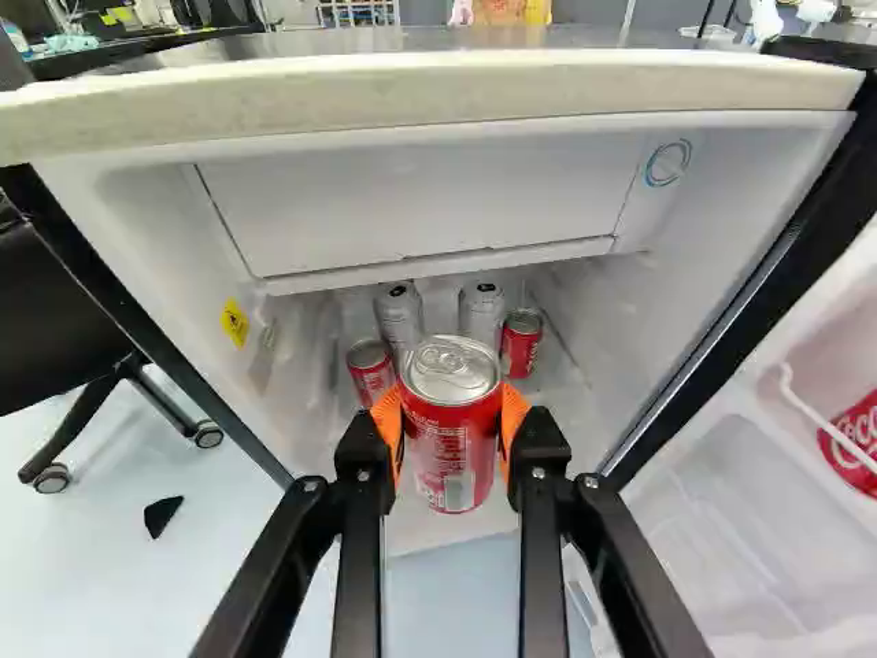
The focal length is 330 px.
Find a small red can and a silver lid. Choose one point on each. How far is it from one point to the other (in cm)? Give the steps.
Small red can: at (522, 329), depth ≈ 45.1 cm
Silver lid: at (448, 370), depth ≈ 16.7 cm
Offset in the image plane ≈ 10.4 cm
Depth offset = 45.1 - 16.7 = 28.4 cm
Total distance = √(offset in the image plane² + depth offset²) = √(10.4² + 28.4²) = 30.2 cm
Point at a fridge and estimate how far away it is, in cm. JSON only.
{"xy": [674, 202], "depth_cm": 29.9}
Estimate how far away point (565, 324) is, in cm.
54.9
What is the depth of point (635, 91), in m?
0.154
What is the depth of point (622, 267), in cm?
38.8
